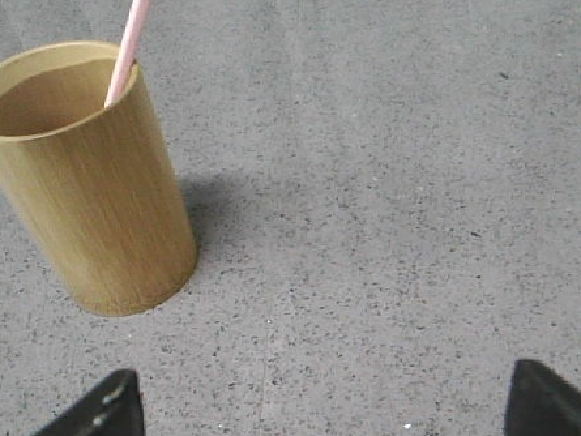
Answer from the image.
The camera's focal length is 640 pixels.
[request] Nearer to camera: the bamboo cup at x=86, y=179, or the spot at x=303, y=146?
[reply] bamboo cup at x=86, y=179
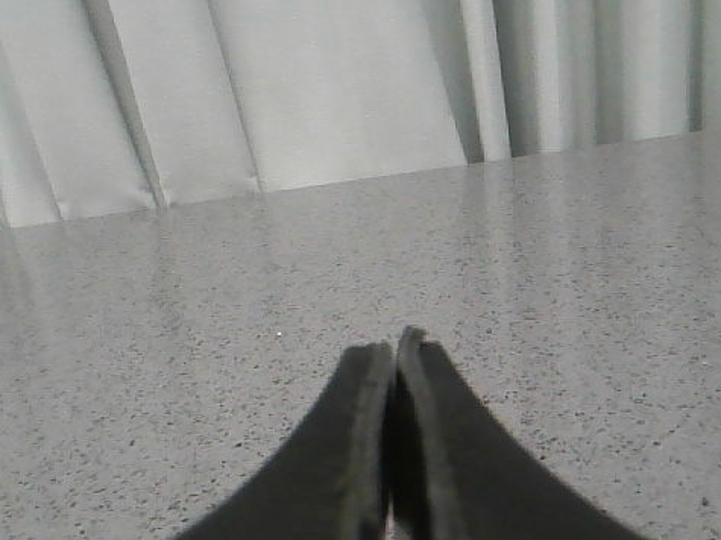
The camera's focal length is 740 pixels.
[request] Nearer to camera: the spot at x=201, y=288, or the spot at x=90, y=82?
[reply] spot at x=201, y=288
